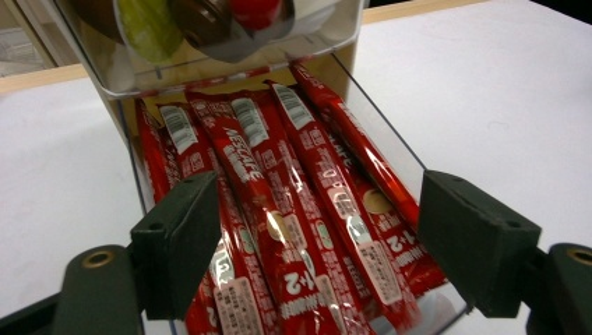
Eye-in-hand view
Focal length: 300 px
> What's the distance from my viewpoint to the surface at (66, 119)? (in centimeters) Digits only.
28.0
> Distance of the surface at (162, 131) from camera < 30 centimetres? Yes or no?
Yes.
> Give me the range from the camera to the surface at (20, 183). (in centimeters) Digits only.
22.8
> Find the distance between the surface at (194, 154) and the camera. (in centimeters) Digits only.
15.3
